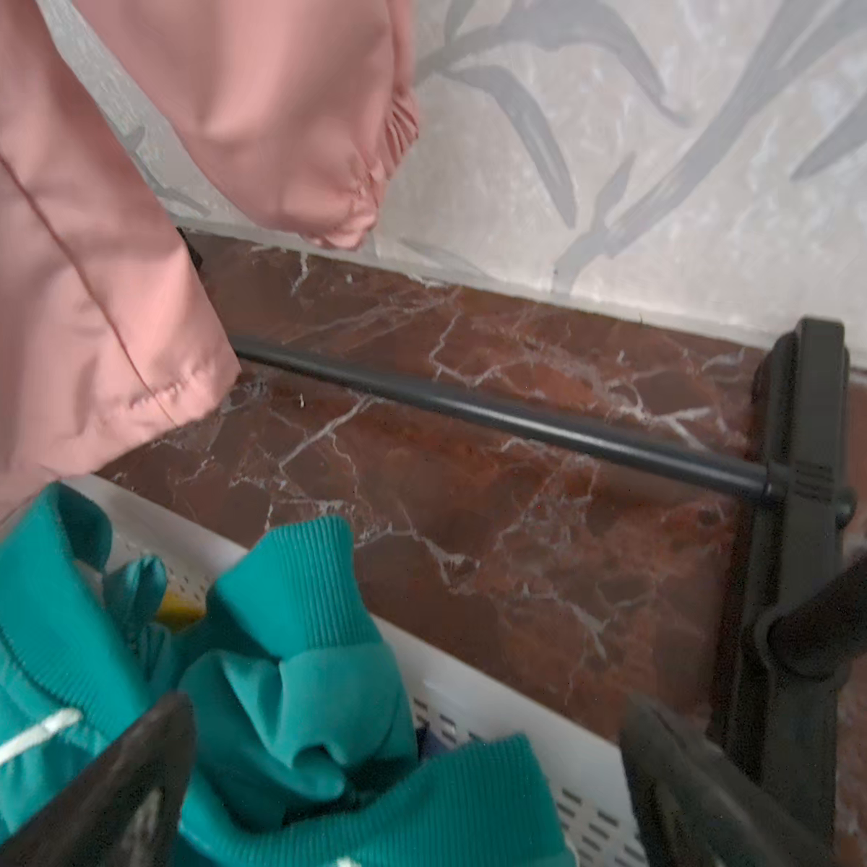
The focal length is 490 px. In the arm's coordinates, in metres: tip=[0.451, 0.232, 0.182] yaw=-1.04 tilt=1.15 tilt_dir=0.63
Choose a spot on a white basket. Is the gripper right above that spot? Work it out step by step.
White basket: at (513, 721)
Where the gripper would land: (443, 754)
Error right in the image ≈ 0.019 m
Error up in the image ≈ 0.009 m
Image right, in the arm's axes = (cos(yaw), sin(yaw)) = (cos(-1.04), sin(-1.04)) = (0.506, -0.862)
Image up, in the arm's axes = (-sin(yaw), cos(yaw)) = (0.862, 0.506)
Move = error right × image right + error up × image up = 0.019 × (0.506, -0.862) + 0.009 × (0.862, 0.506) = (0.017, -0.012) m
Goal = tip + move = (0.451, 0.232) + (0.017, -0.012) = (0.468, 0.220) m
Distance to move = √(0.017² + (-0.012)²) = 0.021 m
Lined up (within 0.02 m)? 0.021 ≥ 0.02, so no
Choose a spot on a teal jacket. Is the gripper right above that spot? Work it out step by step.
Teal jacket: at (251, 675)
Where the gripper would land: (443, 754)
Error right in the image ≈ -0.057 m
Error up in the image ≈ 0.018 m
Image right, in the arm's axes = (cos(yaw), sin(yaw)) = (cos(-1.04), sin(-1.04)) = (0.506, -0.862)
Image up, in the arm's axes = (-sin(yaw), cos(yaw)) = (0.862, 0.506)
Move = error right × image right + error up × image up = -0.057 × (0.506, -0.862) + 0.018 × (0.862, 0.506) = (-0.013, 0.058) m
Goal = tip + move = (0.451, 0.232) + (-0.013, 0.058) = (0.438, 0.290) m
Distance to move = √((-0.013)² + 0.058²) = 0.059 m
Lined up (within 0.02 m)? 0.059 ≥ 0.02, so no
